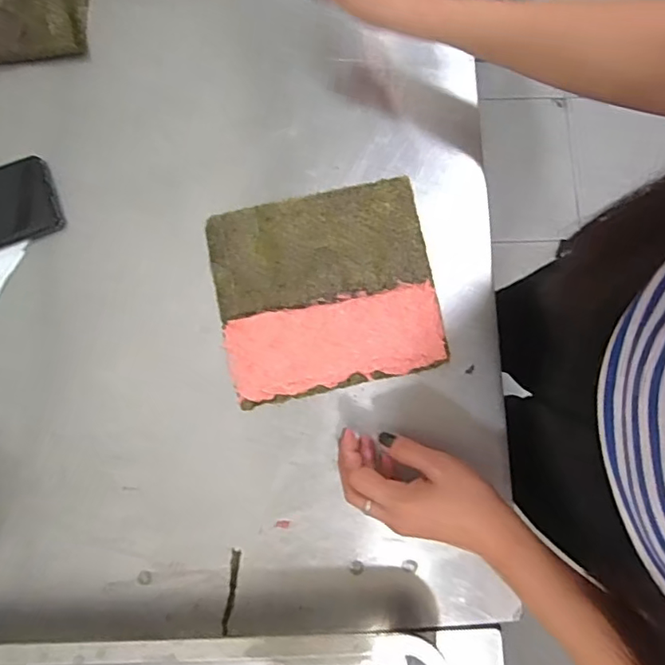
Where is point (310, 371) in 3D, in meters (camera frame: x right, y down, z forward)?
(-0.017, 0.030, 0.483)

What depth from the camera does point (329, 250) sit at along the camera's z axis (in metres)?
0.495

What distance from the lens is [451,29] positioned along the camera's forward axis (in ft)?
1.281

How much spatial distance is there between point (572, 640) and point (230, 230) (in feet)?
1.345

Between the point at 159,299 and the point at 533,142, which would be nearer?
the point at 159,299

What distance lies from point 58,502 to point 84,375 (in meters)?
0.109

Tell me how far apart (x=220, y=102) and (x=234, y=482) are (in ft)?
1.187

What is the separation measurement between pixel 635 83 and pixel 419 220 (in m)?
0.213

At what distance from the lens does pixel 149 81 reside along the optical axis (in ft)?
1.702

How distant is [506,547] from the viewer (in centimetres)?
38.4

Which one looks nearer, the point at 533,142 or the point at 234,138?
the point at 234,138

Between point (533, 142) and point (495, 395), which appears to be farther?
point (533, 142)

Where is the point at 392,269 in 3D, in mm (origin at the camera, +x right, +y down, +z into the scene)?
(59, -63, 488)

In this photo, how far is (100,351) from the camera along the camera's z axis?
0.502 m

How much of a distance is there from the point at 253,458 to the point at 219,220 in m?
0.221

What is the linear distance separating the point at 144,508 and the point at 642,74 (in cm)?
52.5

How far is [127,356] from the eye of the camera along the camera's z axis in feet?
1.645

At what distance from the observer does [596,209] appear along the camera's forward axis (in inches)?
49.10

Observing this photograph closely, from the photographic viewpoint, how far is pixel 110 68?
20.62 inches

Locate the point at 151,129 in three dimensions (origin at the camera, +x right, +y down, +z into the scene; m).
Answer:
(-0.178, -0.205, 0.515)

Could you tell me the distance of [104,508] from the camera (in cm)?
49.6
